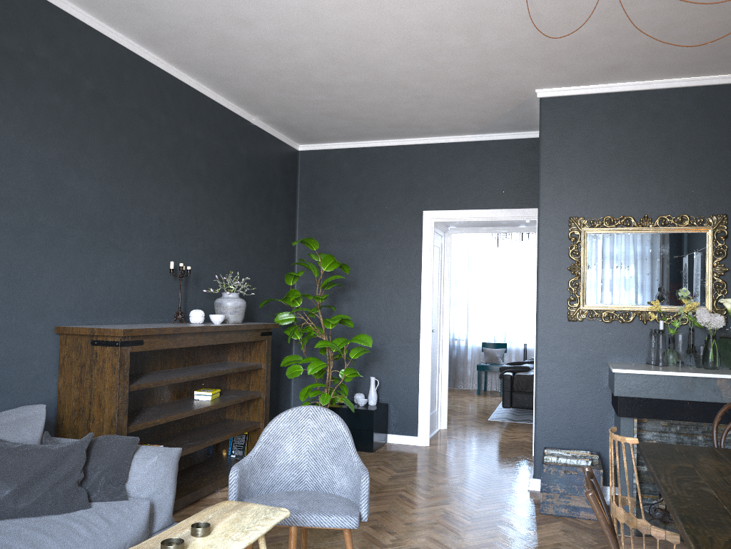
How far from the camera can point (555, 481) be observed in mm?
4114

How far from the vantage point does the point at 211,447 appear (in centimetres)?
504

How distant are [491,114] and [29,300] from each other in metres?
3.86

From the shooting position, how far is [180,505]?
3983 mm

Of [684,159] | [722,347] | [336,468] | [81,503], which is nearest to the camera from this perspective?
[81,503]

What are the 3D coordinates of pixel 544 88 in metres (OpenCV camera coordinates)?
(1.35, -1.48, 4.76)

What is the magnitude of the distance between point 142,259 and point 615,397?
10.8ft

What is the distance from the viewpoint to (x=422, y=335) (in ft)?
20.2

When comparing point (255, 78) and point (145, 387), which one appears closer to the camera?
point (145, 387)

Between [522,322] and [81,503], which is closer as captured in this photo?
[81,503]

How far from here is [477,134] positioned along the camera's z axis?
6.07 m

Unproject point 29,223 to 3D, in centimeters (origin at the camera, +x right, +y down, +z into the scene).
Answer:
(-179, -33, 337)

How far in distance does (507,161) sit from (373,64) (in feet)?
6.88

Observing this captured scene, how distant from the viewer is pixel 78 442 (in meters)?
2.80

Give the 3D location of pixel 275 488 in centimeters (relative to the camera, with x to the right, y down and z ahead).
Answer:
(-44, 100, 311)

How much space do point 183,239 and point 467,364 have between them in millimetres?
6784

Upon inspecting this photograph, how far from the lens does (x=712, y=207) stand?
4430mm

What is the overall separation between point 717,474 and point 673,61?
293 cm

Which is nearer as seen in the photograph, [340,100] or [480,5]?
[480,5]

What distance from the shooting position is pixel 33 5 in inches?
133

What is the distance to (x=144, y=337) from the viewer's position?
3.62 m

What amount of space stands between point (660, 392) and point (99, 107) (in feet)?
12.7

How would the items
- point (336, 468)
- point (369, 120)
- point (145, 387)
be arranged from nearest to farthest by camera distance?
point (336, 468), point (145, 387), point (369, 120)
